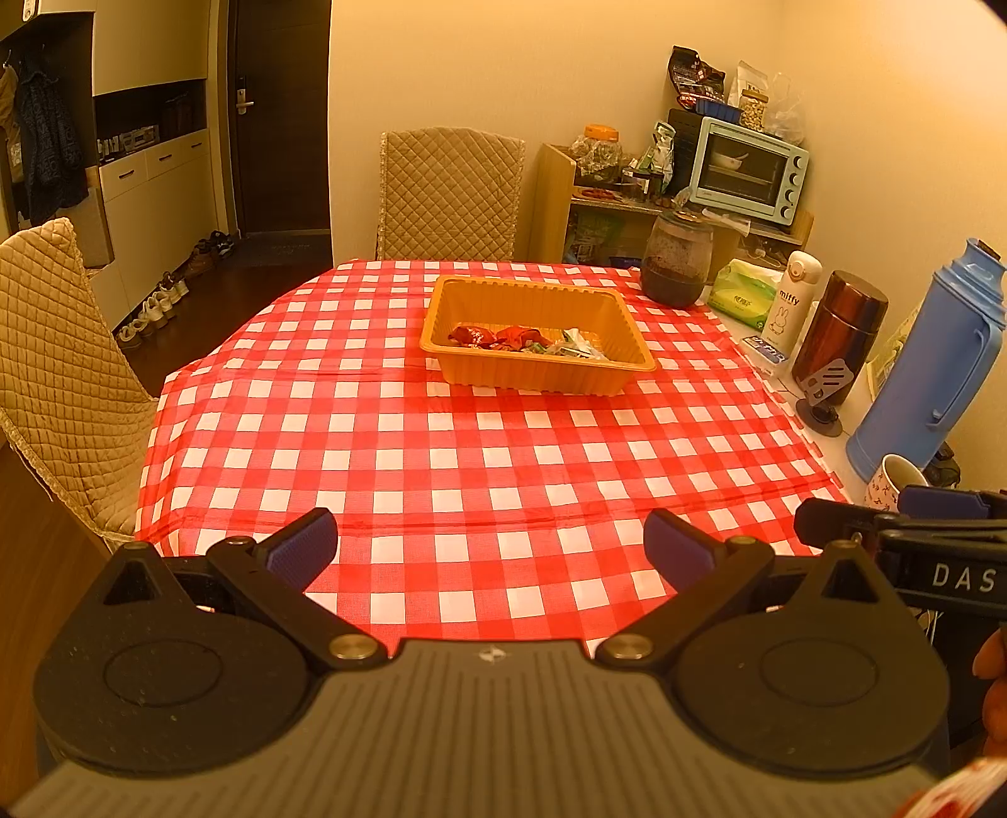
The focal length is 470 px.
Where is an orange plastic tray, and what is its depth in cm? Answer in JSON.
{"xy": [495, 305], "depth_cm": 69.1}
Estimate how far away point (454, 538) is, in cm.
40.3
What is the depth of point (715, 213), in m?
1.335
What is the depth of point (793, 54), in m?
1.098
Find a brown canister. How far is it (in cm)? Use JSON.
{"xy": [851, 311], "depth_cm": 54.6}
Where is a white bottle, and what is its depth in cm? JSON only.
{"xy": [795, 294], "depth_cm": 65.6}
